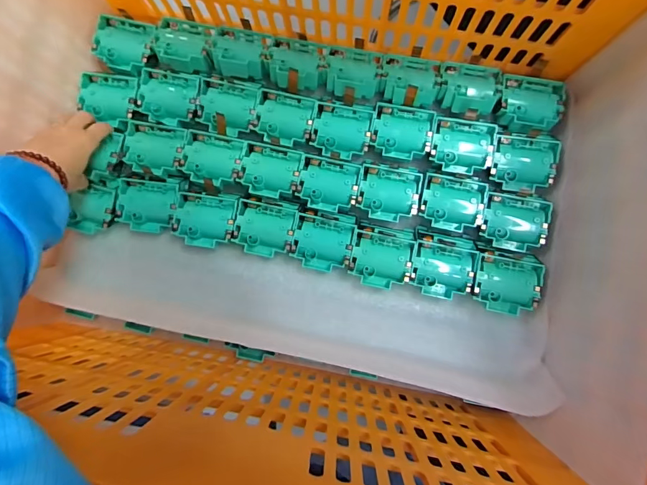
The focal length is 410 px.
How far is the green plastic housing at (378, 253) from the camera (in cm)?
49.8
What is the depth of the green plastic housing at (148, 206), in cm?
51.9
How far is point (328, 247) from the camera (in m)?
0.491
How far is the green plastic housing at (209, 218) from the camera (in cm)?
51.1
